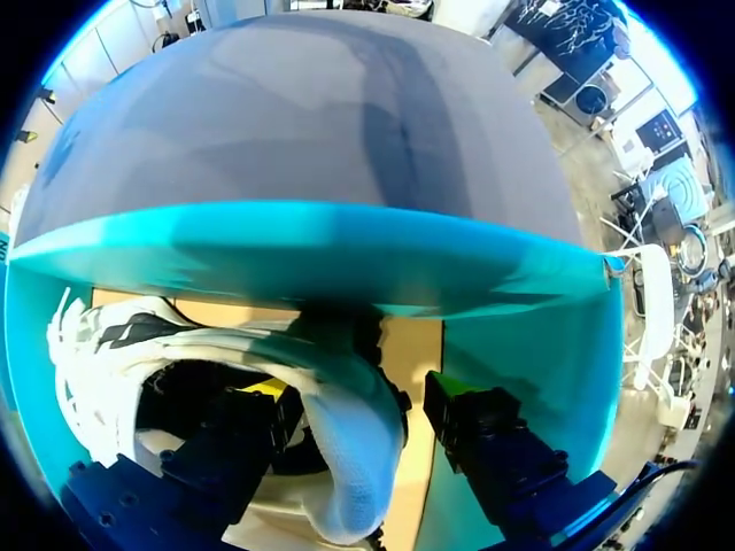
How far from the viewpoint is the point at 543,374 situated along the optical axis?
0.07m

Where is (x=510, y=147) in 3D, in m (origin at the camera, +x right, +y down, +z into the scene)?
(0.183, -0.170, 0.233)

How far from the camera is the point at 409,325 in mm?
171

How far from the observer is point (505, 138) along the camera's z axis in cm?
23.6

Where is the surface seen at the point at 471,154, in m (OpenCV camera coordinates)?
(0.114, -0.137, 0.218)

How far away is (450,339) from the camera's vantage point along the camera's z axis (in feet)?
0.53

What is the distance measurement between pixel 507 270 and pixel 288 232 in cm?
4.4

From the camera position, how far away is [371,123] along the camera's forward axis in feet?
0.68

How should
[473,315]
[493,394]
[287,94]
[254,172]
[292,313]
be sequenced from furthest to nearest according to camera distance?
[287,94], [254,172], [292,313], [473,315], [493,394]

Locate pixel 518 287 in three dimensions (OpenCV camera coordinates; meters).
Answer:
(0.044, 0.002, 0.061)

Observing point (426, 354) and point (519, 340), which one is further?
point (426, 354)

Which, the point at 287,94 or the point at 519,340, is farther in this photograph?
the point at 287,94

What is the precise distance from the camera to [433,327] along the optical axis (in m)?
0.17

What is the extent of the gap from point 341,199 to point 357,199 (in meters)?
0.01

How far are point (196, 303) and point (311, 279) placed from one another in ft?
0.48

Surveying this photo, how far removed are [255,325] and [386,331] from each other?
0.09 m

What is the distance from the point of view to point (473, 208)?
204 mm

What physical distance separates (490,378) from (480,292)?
70 millimetres

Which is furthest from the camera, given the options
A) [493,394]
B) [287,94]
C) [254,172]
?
[287,94]

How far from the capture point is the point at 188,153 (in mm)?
178

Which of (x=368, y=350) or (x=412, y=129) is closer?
(x=368, y=350)

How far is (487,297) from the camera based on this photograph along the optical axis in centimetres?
7.8

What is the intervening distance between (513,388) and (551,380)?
0.03m
